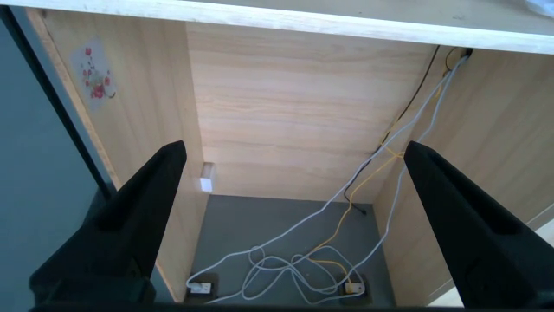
**Tell me how far it is between the surface at (366, 276) and the surface at (273, 132).**
25.4 inches

**So how far away from us is the surface at (206, 16) in this picture?**
9.8 inches

**Distance, the surface at (443, 100) to the surface at (537, 182)?**
14.0 inches

**Depth of the surface at (273, 132) from the viewer?**
39.9 inches

